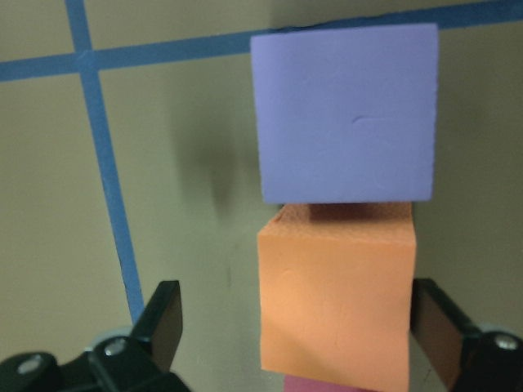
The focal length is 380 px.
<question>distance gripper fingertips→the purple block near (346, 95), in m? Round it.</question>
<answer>0.08 meters</answer>
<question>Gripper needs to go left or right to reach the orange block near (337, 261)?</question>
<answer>right</answer>
